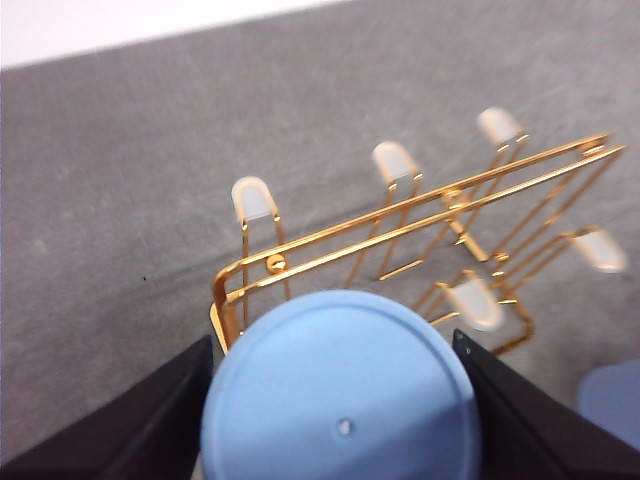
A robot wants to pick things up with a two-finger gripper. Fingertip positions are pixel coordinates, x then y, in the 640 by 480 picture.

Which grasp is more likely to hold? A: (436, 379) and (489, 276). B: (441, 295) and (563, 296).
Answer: A

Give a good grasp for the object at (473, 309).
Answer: [[387, 325], [516, 325]]

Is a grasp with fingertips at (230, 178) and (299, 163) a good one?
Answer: No

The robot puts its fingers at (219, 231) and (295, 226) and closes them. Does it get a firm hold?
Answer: Yes

